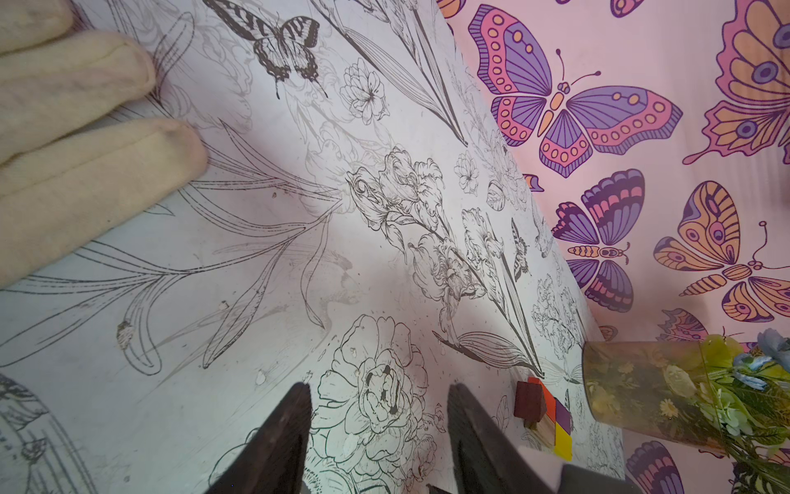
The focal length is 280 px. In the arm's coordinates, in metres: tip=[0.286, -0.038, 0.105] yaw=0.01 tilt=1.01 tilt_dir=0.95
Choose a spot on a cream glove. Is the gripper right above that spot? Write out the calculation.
Cream glove: at (77, 141)
Where the gripper would land: (269, 371)
Gap right in the image ≈ -0.097 m
Gap up in the image ≈ 0.095 m
Image right, in the arm's axes = (cos(yaw), sin(yaw)) = (cos(0.01), sin(0.01)) = (1.000, 0.010)
Image up, in the arm's axes = (-sin(yaw), cos(yaw)) = (-0.010, 1.000)
Move = gap right · image right + gap up · image up = -0.097 · (1.000, 0.010) + 0.095 · (-0.010, 1.000) = (-0.098, 0.094) m
Goal = tip + move = (0.286, -0.038) + (-0.098, 0.094) = (0.188, 0.056) m
Distance to move = √((-0.098)² + 0.094²) = 0.136 m
Lined up (within 0.02 m)? 0.136 ≥ 0.02, so no
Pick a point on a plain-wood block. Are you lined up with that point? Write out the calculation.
Plain-wood block: at (542, 429)
Where the gripper would land: (269, 371)
Gap right in the image ≈ 0.353 m
Gap up in the image ≈ -0.096 m
Image right, in the arm's axes = (cos(yaw), sin(yaw)) = (cos(0.01), sin(0.01)) = (1.000, 0.010)
Image up, in the arm's axes = (-sin(yaw), cos(yaw)) = (-0.010, 1.000)
Move = gap right · image right + gap up · image up = 0.353 · (1.000, 0.010) + (-0.096) · (-0.010, 1.000) = (0.354, -0.092) m
Goal = tip + move = (0.286, -0.038) + (0.354, -0.092) = (0.640, -0.130) m
Distance to move = √(0.354² + (-0.092)²) = 0.366 m
Lined up (within 0.02 m)? 0.366 ≥ 0.02, so no
